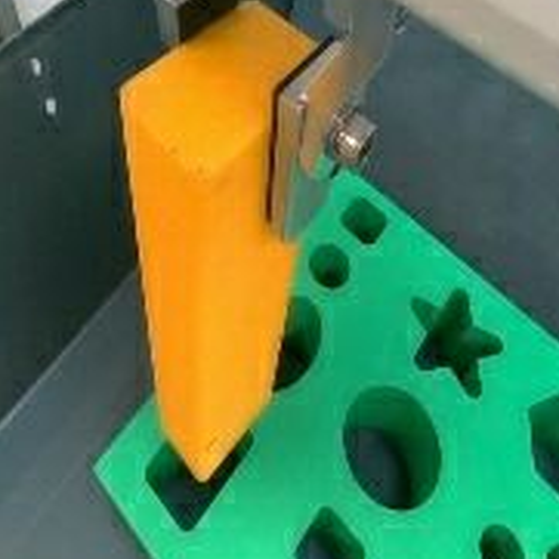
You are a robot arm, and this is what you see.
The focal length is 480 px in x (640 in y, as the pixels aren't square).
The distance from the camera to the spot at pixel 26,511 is 11 inches.
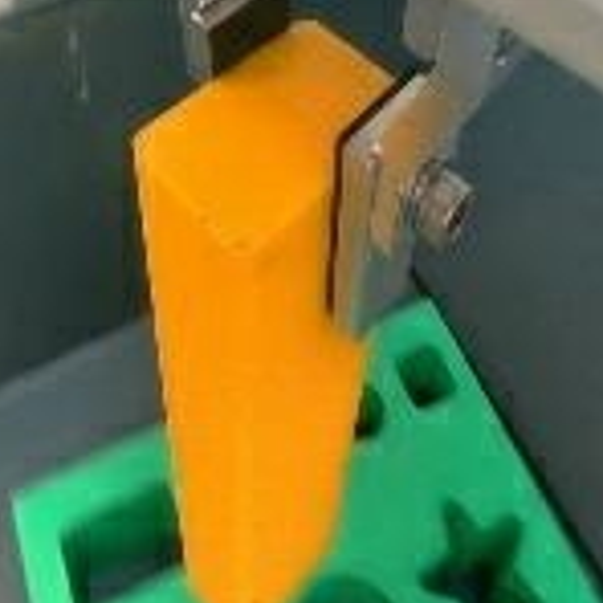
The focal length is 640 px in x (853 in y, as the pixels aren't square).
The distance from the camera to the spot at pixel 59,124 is 13 inches.
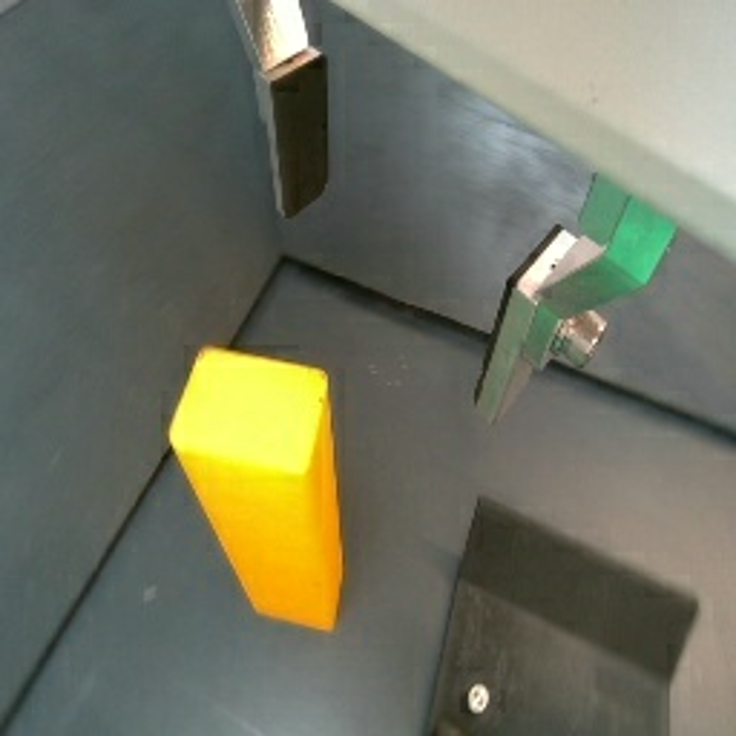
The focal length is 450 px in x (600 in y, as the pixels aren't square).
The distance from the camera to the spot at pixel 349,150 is 15 inches.
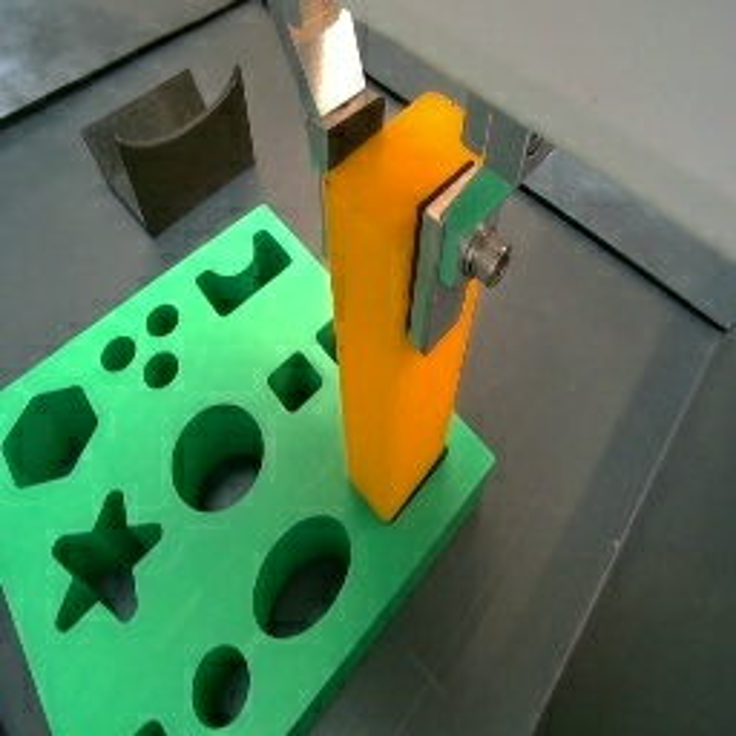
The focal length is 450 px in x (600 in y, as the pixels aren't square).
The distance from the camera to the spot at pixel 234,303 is 13 inches.
